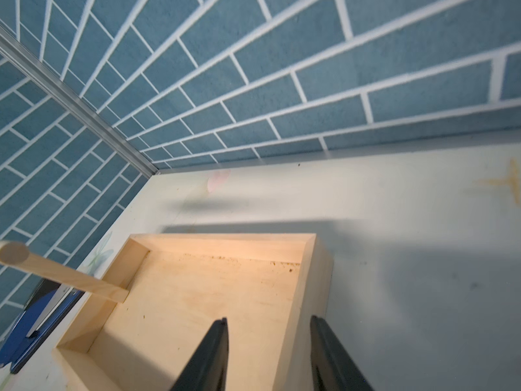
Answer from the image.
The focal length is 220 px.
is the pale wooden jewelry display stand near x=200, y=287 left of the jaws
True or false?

True

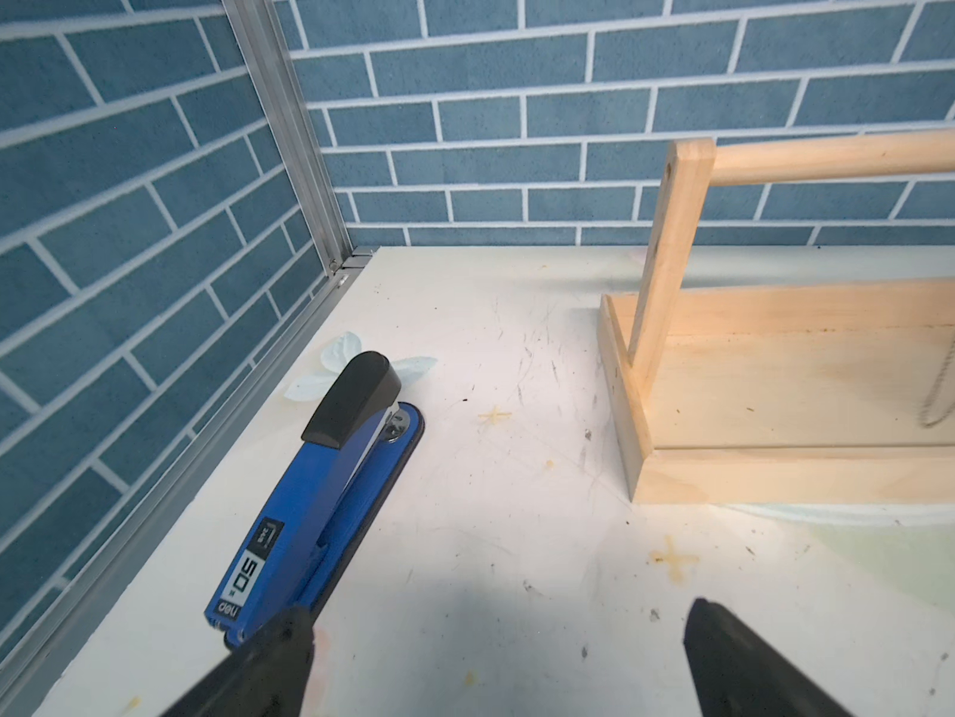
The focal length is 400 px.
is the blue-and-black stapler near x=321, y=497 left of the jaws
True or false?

True

